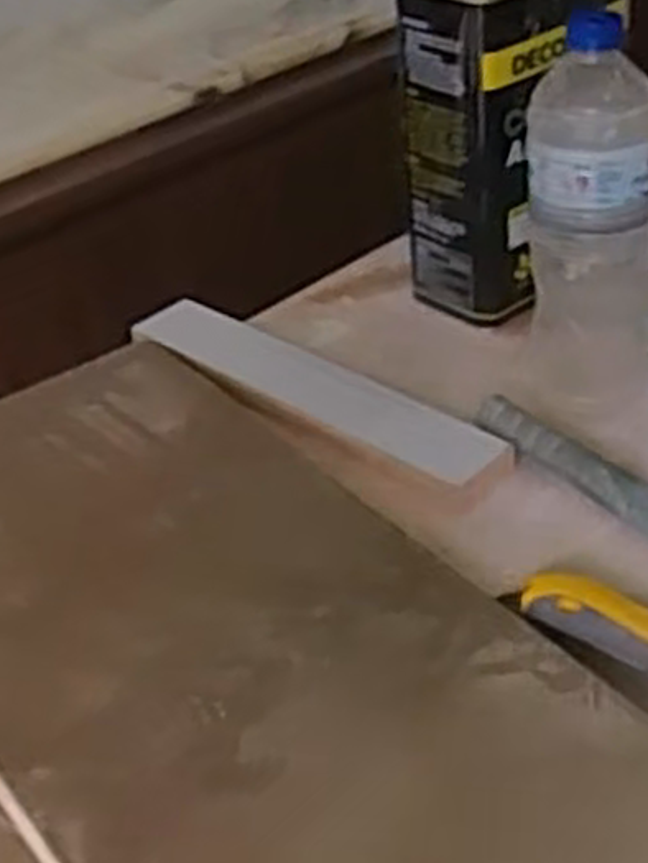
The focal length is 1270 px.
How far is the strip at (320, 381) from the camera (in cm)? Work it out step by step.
Edges: (147, 318), (489, 470)
True span: about 24.9 cm
Span in the image = sqrt((489 - 147)^2 + (470 - 318)^2) = 374 px
Depth = focal length * true span / span in the image = 1270 * 24.9 / 374 = 84.6 cm
